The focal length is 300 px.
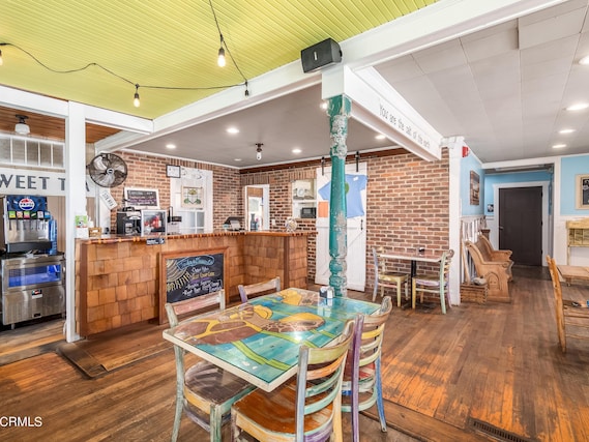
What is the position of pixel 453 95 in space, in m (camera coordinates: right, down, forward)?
(1.59, -1.26, 3.12)

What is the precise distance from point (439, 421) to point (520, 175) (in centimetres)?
846

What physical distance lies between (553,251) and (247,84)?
7.13 metres

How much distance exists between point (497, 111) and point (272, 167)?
4.11 m

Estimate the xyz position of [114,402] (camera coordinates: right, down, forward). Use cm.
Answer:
(-127, 128, 207)

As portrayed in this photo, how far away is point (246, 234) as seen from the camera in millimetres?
4653

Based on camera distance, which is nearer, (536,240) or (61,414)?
(61,414)

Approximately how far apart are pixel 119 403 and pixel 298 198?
4.83 meters

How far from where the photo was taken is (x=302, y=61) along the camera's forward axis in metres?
2.26

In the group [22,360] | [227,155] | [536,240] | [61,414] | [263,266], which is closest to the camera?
[61,414]

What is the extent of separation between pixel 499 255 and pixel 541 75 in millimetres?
3812

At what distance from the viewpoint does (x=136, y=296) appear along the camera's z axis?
3404 millimetres

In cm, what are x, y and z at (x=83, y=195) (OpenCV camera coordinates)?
(-239, -29, 330)

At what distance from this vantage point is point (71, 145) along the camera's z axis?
10.5 feet

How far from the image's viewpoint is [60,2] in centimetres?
176

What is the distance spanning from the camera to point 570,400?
2270 millimetres

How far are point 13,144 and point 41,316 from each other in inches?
97.3

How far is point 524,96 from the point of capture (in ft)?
10.5

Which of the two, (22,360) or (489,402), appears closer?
(489,402)

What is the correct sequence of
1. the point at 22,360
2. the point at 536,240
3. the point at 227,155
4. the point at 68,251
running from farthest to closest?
the point at 536,240 → the point at 227,155 → the point at 68,251 → the point at 22,360

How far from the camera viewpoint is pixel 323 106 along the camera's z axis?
9.69ft

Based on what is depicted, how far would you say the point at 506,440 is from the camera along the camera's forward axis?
1853 millimetres

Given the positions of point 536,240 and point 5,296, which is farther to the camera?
point 536,240
